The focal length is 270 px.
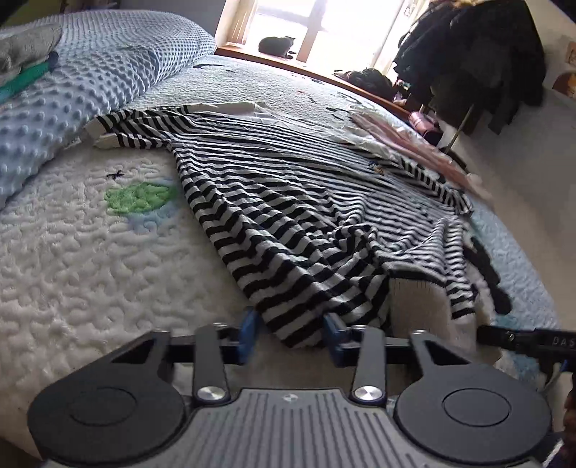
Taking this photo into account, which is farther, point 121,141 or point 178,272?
point 121,141

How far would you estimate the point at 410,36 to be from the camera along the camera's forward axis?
1.126m

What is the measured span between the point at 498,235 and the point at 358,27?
2.647 metres

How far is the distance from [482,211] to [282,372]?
63.2 cm

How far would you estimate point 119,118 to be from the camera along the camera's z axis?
27.0 cm

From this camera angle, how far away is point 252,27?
182.2cm

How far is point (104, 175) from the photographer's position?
219 millimetres

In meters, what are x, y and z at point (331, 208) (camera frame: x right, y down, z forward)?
(0.044, -0.046, 0.284)

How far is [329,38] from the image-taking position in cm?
200.3

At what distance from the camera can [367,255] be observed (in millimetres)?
206

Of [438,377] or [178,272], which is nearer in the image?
[438,377]

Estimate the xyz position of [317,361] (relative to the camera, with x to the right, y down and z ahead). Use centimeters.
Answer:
(1.7, 7.0, 16.1)

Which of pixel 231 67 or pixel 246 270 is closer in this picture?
pixel 246 270

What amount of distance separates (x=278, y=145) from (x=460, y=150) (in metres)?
1.696

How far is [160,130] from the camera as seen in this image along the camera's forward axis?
30.5cm

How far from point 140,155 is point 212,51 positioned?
110.6 cm

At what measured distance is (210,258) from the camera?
0.194m
